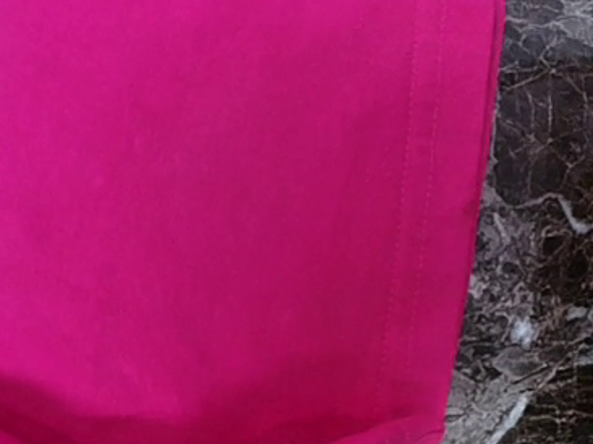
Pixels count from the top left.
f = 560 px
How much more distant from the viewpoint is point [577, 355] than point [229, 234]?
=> About 0.8in.
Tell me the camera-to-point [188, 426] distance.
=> Maybe 5.1in.
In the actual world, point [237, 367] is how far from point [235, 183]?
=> Around 1.7in.
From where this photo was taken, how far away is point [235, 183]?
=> Depth: 5.1in.
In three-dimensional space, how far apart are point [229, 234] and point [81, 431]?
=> Around 2.4in, point to point.
